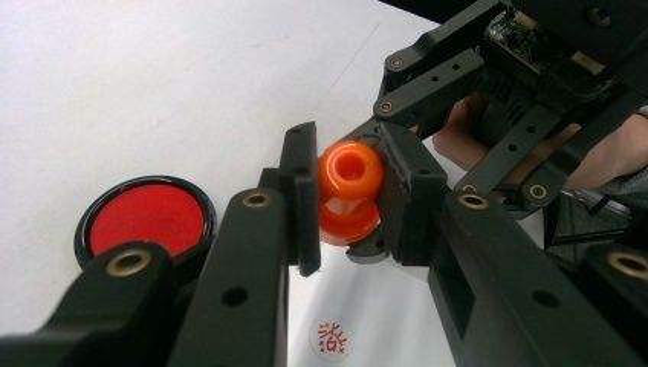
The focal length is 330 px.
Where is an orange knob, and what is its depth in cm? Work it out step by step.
Pixel: (349, 170)
Opposite edges: (350, 141), (350, 242)
Span in the image = 242 - 141 = 101 px
Physical span: about 3.4 cm
Distance = focal length * physical span / span in the image = 330 * 3.4 / 101 = 11.1 cm
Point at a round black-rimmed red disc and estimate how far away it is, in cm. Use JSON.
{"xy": [156, 210], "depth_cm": 18.3}
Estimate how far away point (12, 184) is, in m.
0.187
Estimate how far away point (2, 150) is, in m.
0.198
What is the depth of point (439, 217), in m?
0.083
